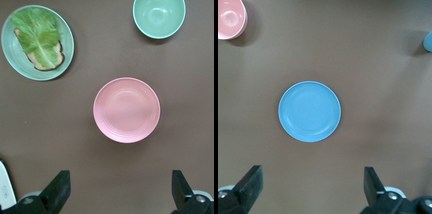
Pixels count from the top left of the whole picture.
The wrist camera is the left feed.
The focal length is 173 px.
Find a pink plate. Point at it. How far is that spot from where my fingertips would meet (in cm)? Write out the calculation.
Where the fingertips would meet: pixel (121, 174), depth ~ 16.4 cm
Pink plate: pixel (126, 110), depth ~ 53.4 cm
Forward = object depth - fingertip depth = 53.4 - 16.4 = 37.0 cm
Right of the fingertips ~ -0.7 cm
Down from the fingertips ~ -5.9 cm
Total distance = sqrt(forward**2 + right**2 + down**2) = sqrt(37.0**2 + (-0.7)**2 + (-5.9)**2) = 37.5 cm
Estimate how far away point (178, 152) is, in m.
0.559
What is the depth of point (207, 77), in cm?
51.6
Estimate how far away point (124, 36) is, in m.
0.495
